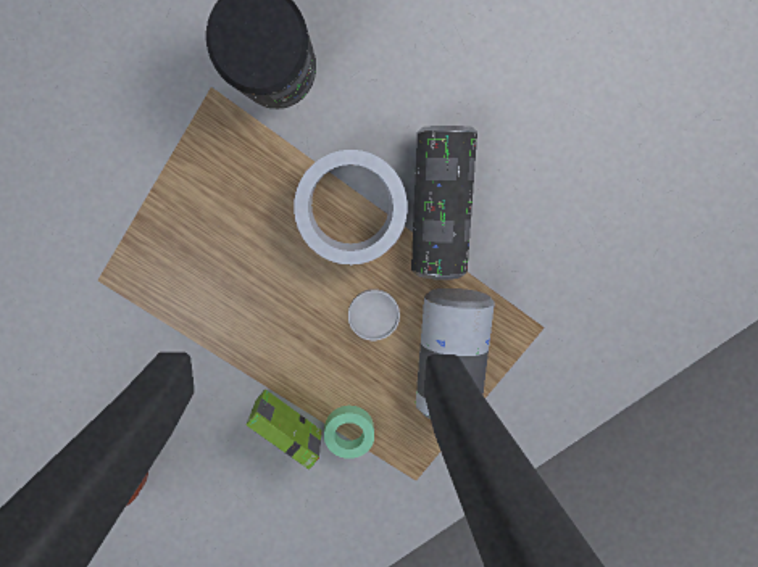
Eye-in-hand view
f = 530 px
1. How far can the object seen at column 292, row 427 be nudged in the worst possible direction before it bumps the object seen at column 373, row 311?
113 mm
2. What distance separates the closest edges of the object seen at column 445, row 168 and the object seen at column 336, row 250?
9 mm
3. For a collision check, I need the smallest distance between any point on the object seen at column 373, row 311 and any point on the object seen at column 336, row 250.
36 mm
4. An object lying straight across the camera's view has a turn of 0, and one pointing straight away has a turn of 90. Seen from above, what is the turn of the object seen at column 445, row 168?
89°
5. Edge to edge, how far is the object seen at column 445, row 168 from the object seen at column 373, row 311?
36 mm
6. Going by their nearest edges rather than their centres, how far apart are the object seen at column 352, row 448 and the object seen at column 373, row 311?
80 mm
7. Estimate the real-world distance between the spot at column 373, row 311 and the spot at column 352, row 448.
151 mm
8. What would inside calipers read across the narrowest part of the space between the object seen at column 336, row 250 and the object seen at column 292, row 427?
165 mm
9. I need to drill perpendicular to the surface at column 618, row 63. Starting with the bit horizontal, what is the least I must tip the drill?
90°
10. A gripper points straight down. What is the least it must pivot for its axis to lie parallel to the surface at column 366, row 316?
90°
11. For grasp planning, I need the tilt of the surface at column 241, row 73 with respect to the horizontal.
1°
